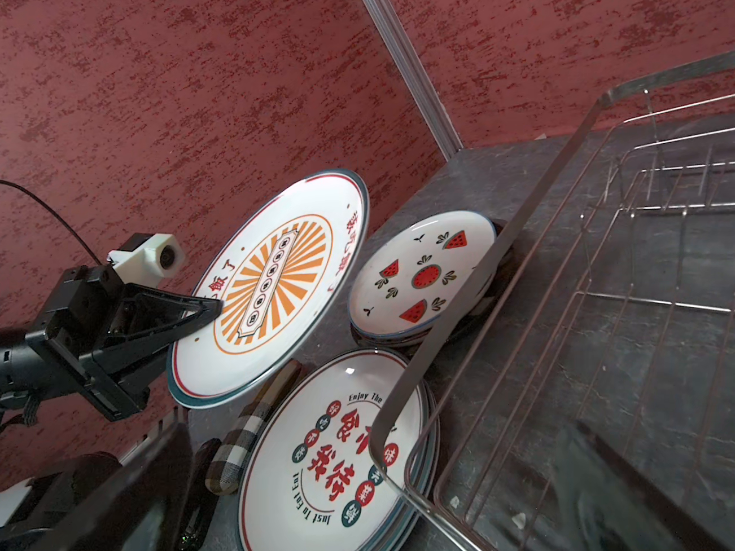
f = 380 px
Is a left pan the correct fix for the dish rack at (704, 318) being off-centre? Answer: No.
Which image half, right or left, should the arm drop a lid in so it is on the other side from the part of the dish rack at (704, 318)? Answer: Left.
